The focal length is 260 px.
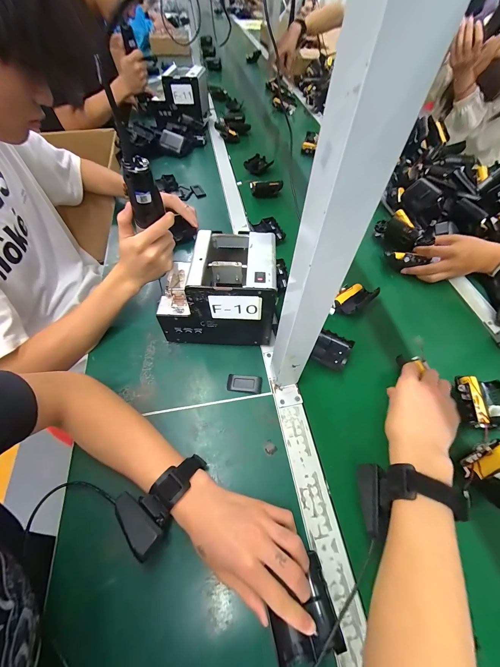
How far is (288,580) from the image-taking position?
261mm

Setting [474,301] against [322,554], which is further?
[474,301]

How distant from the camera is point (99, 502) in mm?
340

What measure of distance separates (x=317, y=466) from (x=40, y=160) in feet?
2.647

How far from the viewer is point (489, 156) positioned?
3.071ft

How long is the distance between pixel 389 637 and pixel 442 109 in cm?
145.4

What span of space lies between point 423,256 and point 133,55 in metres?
1.123

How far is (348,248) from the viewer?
21.0 cm

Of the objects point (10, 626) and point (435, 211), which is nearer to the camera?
point (10, 626)

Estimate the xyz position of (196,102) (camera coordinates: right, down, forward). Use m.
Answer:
(-0.181, -0.785, 0.897)

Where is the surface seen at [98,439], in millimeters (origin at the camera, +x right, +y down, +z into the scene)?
(-189, 131, 329)

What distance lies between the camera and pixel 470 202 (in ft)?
1.989

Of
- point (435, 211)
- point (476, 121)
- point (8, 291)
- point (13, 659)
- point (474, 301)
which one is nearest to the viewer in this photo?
point (13, 659)

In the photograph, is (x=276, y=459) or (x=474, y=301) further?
(x=474, y=301)

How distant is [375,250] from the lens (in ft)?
2.152

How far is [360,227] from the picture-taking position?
0.192 m

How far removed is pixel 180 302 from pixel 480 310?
24.95 inches

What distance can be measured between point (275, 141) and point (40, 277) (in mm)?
1280

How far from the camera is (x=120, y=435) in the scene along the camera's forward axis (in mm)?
338

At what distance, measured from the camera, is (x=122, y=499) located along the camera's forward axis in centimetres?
31.4

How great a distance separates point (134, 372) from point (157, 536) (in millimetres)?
239

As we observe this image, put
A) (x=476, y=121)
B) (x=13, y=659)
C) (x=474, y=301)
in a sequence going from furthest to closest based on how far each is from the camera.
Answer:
(x=476, y=121)
(x=474, y=301)
(x=13, y=659)

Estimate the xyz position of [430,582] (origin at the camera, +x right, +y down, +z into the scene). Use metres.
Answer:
(0.141, 0.194, 0.206)
